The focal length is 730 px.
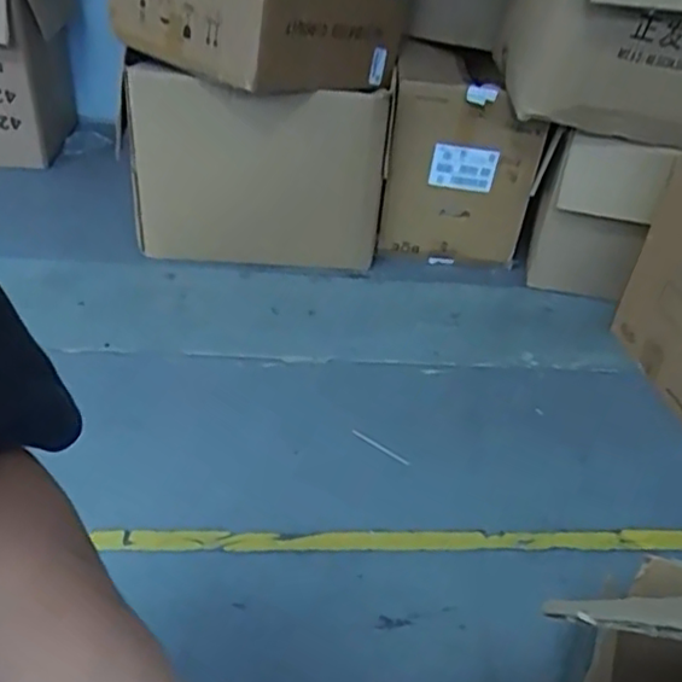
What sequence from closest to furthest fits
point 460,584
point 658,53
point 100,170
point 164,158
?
point 460,584
point 658,53
point 164,158
point 100,170

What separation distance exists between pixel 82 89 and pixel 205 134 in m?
0.706

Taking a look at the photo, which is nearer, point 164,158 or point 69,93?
point 164,158

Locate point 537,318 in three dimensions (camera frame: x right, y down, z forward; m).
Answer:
(0.455, -0.053, 1.676)

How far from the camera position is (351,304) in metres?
1.681

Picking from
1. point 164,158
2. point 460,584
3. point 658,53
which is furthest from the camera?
point 164,158

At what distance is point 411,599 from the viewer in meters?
1.110

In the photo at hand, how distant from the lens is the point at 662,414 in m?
1.512

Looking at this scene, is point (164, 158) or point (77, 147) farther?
point (77, 147)

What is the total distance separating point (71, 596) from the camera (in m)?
0.262

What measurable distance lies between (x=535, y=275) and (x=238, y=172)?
2.351 ft

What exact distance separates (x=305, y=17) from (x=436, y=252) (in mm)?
625

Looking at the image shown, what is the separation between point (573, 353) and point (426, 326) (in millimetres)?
334

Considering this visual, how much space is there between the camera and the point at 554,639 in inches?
40.42

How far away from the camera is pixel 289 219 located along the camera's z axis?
162.3cm

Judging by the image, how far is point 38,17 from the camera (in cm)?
175.4

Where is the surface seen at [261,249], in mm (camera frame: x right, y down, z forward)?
(-178, -206, 1670)

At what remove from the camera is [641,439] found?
153.2 cm

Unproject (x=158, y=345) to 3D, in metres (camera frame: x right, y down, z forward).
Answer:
(-0.375, 0.011, 1.530)

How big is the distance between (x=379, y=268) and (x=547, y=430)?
1.870ft

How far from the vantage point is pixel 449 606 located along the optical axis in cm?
110.3

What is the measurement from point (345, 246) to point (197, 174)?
36.1 centimetres

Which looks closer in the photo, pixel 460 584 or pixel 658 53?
pixel 460 584
